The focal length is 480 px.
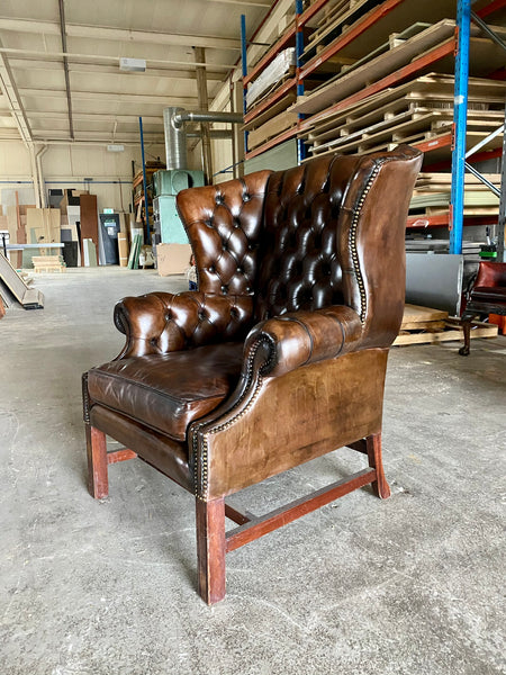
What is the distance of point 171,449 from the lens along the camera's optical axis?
1.17 m

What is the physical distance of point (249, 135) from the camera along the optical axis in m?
7.17

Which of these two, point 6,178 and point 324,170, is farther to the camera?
point 6,178

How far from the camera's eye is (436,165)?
17.2ft

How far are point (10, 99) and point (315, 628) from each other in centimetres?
1235

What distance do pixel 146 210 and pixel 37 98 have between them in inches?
146

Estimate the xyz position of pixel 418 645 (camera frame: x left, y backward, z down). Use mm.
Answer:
(-333, -971, 617)

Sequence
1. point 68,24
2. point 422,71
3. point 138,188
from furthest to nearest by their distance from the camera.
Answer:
point 138,188 > point 68,24 > point 422,71

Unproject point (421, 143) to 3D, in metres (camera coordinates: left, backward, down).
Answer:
(-1.32, -3.81, -1.53)

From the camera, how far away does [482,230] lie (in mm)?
4812

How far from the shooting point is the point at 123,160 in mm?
16484

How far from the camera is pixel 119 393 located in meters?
1.35

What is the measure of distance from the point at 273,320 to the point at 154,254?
10966 millimetres

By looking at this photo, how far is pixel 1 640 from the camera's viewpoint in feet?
3.32

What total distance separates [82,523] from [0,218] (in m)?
16.1

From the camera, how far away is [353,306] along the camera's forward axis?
4.32 feet

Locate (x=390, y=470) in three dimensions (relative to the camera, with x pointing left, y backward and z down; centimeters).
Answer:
(-49, -173, 48)

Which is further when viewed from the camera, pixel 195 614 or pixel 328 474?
pixel 328 474

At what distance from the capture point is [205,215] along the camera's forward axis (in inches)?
72.2

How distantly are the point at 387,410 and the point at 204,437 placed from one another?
1464mm

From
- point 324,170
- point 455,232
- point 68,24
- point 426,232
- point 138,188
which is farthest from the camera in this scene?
point 138,188

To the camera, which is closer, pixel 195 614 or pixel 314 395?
pixel 195 614

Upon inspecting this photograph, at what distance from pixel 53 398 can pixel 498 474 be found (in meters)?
2.18
